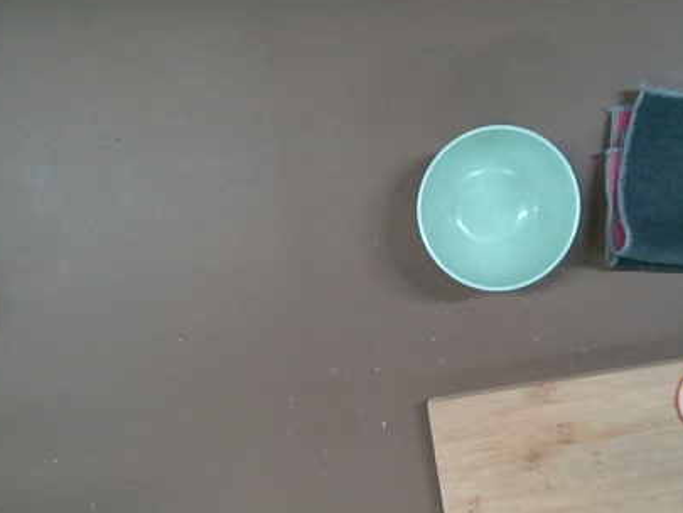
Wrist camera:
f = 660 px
Let's figure out how wide the blue bowl seen at (x=500, y=193) is.
Answer: Probably around 11.9 cm.
What's the as-the-crow-flies distance from the wooden cutting board seen at (x=577, y=475) to the blue bowl seen at (x=500, y=193)?
Answer: It comes to 24.3 cm.
